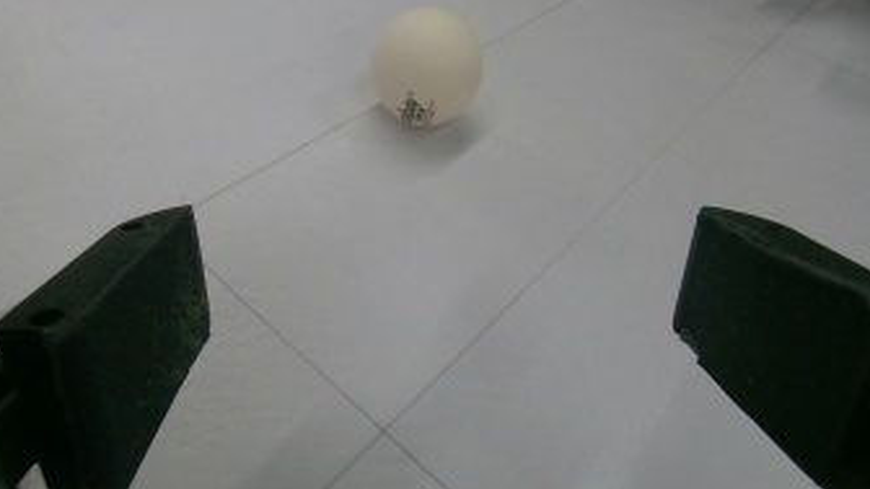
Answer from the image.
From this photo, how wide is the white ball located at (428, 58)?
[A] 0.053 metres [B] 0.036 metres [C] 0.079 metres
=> [B]
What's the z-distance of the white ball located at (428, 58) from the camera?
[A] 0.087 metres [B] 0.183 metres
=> [B]
